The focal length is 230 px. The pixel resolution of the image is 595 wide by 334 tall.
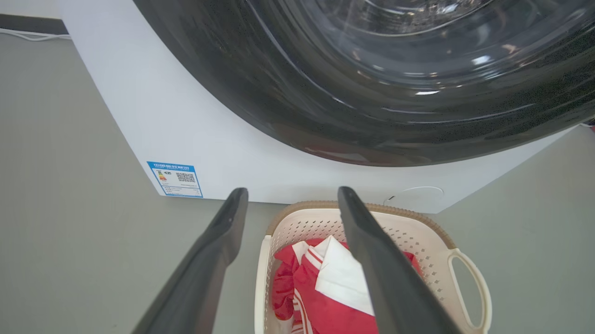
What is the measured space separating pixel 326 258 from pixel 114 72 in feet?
1.157

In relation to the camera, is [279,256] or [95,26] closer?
[95,26]

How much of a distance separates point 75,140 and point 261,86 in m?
0.547

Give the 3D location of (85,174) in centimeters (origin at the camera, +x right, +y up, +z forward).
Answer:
(-44.2, -3.1, 46.1)

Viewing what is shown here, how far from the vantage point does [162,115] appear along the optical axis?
0.274 metres

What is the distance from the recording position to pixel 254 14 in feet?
0.616

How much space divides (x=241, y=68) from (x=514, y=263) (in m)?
0.727

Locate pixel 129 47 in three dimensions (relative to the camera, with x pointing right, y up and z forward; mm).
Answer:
(-154, 104, 203)

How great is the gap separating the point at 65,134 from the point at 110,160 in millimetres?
151

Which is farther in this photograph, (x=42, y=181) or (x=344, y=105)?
(x=42, y=181)

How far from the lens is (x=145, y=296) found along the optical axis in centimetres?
36.4

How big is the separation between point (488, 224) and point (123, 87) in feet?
2.584

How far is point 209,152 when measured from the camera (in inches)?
13.23

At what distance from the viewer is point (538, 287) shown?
1.590ft

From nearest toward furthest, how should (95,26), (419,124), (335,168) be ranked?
(95,26) < (419,124) < (335,168)

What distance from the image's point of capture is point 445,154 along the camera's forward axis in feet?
0.907

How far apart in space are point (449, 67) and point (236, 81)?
225 mm

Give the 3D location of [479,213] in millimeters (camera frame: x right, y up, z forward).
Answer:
(479, -140, 572)

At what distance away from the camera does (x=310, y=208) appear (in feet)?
1.168

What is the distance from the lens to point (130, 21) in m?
0.185

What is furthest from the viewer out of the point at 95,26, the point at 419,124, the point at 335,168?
the point at 335,168

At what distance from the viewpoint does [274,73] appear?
0.223 m

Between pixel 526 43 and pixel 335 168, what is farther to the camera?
pixel 335 168
